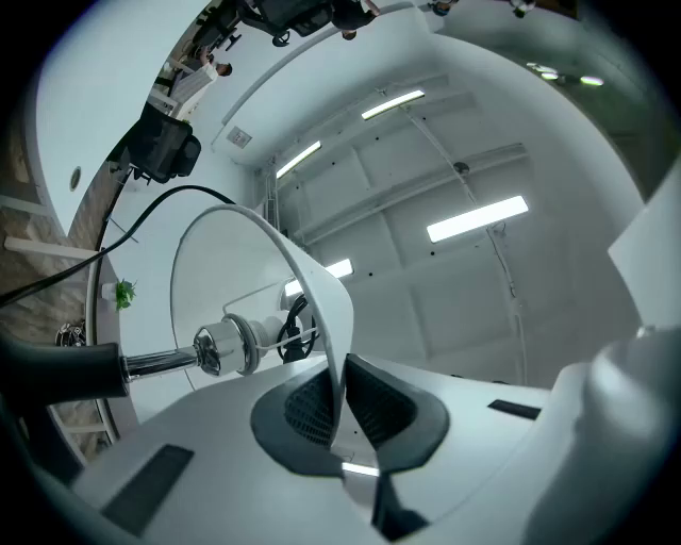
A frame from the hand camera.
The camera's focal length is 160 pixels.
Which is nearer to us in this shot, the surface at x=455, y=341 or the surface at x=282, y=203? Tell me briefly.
I'd say the surface at x=455, y=341.
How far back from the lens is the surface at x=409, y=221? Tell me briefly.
2.51 meters from the camera.
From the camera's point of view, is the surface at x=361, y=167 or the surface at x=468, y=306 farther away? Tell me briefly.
The surface at x=361, y=167.
